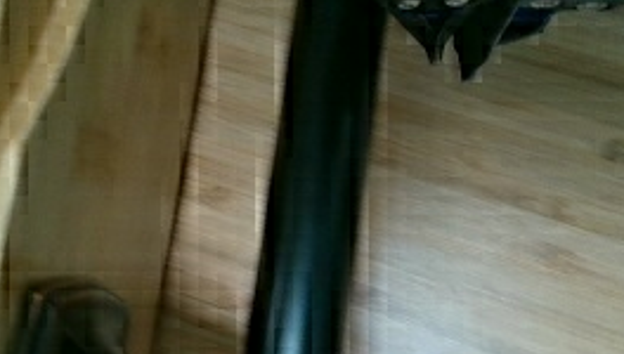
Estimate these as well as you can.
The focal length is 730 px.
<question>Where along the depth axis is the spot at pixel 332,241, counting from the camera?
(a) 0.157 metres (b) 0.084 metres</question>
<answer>a</answer>
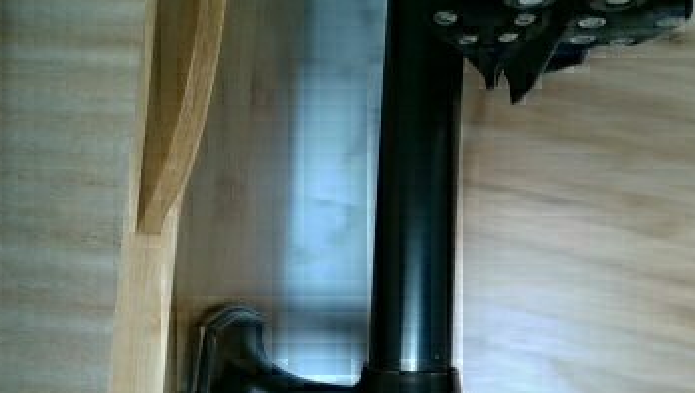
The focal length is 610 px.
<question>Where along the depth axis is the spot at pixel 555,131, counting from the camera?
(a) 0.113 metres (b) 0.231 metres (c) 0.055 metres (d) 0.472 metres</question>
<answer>b</answer>
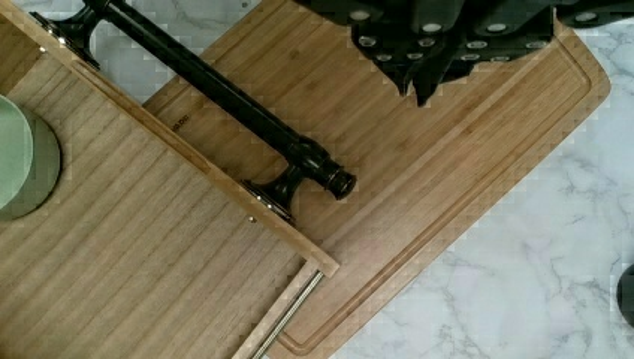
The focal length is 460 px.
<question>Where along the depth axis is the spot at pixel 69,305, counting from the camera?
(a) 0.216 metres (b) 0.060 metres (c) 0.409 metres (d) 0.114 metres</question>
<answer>c</answer>
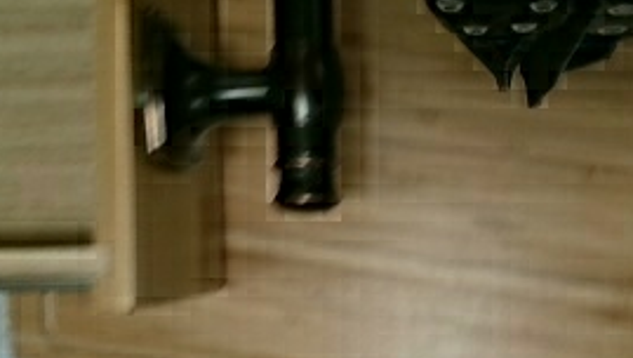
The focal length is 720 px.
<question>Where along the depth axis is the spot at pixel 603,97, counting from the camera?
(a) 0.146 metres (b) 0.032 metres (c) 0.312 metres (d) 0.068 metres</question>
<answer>c</answer>
